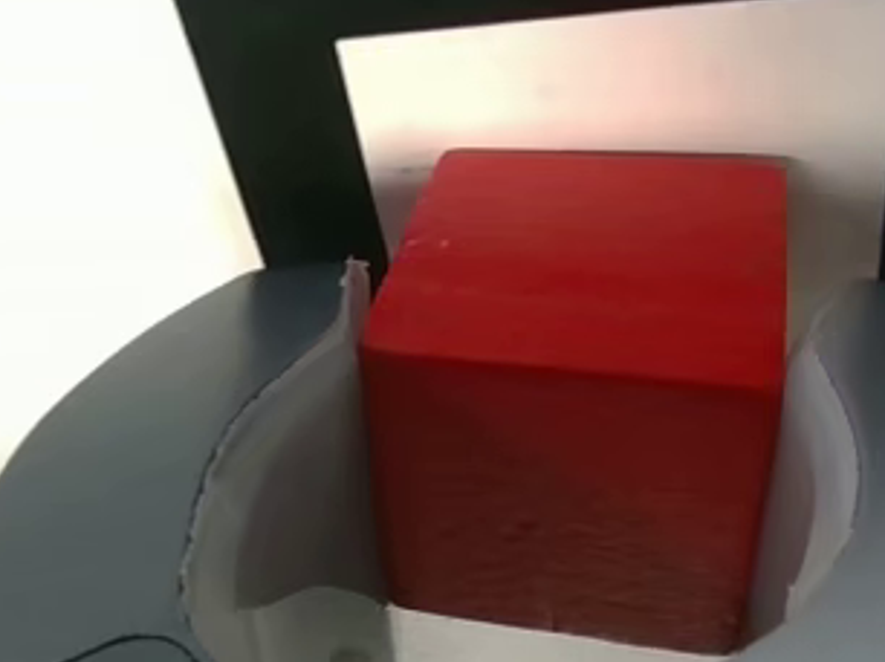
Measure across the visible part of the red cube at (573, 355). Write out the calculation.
Real span ~ 5.5 cm
Opposite edges: (560, 632), (584, 150)
Span in pixels = sqrt((584 - 560)**2 + (632 - 150)**2) = 483 px
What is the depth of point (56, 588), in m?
0.081
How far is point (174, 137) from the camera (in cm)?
14.5
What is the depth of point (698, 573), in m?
0.113
